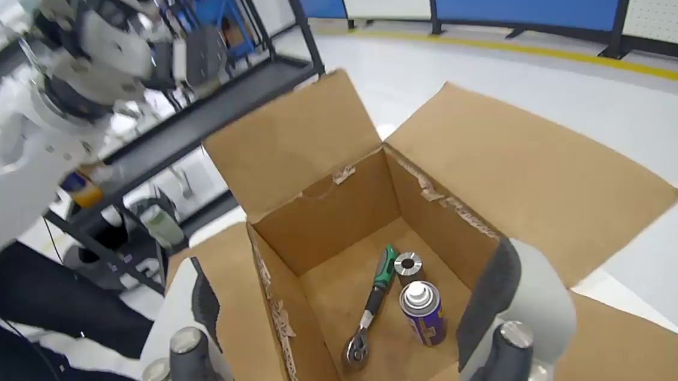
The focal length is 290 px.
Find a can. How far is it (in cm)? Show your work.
Position in the image: (419, 297)
Opposite edges: (408, 317), (441, 309)
Span in pixels = √((441 - 408)² + (317 - 309)²) = 34 px
True span ≈ 3.6 cm
Distance from the camera = focal length × true span / span in pixels = 290 × 3.6 / 34 = 30.7 cm
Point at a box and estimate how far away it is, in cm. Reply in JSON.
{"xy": [473, 169], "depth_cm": 31.4}
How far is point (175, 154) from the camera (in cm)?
68.2
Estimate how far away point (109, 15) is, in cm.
25.9
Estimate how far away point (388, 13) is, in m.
2.848
